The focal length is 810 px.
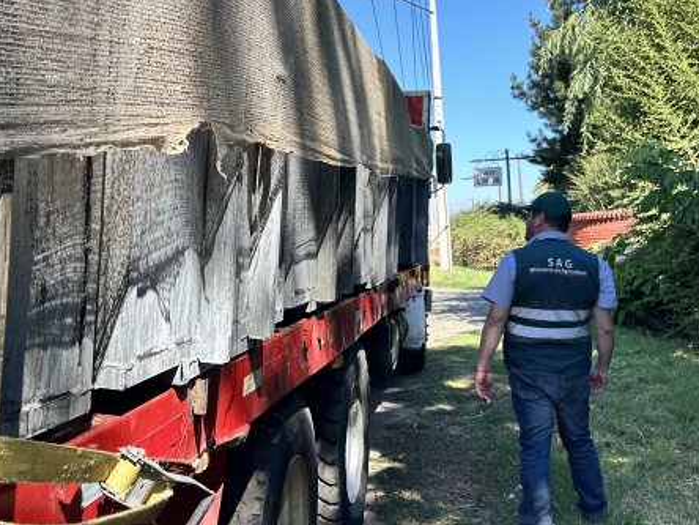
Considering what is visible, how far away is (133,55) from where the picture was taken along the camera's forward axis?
1556 millimetres

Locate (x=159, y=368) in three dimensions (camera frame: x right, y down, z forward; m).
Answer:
(-0.44, 0.24, 1.86)

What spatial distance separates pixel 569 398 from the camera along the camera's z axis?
4.64 m

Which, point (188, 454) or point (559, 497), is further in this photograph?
point (559, 497)

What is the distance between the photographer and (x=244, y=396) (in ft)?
8.16

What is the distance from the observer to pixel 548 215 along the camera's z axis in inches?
187

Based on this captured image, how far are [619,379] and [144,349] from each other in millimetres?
7297

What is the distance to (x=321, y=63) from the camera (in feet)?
10.1

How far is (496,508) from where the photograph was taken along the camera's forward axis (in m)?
5.04

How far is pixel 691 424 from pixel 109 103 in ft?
20.4

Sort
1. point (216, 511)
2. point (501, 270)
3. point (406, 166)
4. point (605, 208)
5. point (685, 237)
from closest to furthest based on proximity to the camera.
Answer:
point (216, 511), point (501, 270), point (406, 166), point (685, 237), point (605, 208)

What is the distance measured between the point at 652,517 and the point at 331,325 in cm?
238

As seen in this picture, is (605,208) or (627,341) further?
(605,208)

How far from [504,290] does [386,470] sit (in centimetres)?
183

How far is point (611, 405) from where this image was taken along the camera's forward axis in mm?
7283

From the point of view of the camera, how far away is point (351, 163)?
11.9ft

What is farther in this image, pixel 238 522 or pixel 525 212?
pixel 525 212

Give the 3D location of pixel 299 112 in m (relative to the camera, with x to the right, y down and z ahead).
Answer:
(-0.17, -0.51, 2.76)

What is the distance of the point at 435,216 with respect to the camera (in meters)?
27.9

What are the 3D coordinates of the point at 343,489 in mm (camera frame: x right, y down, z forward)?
(-33, 1141, 4151)

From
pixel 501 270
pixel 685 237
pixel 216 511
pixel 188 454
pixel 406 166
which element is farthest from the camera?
pixel 685 237

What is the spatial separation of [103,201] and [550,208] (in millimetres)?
3593

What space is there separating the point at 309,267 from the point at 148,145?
5.49 ft
